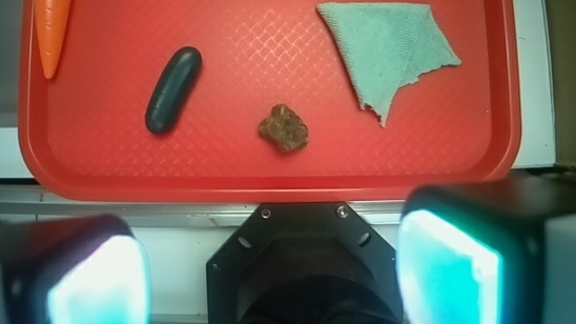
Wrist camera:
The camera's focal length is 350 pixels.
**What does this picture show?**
A gripper's view of a red tray holding an orange carrot-like item, a dark green elongated object, a small brown lump and a piece of pale green cloth.

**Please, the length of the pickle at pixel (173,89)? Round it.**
7 cm

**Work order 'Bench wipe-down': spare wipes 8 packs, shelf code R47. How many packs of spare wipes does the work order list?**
The work order lists 8 packs of spare wipes.

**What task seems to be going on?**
A gripper seems to be about to pick something up from a tray.

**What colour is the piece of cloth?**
Pale bluish green

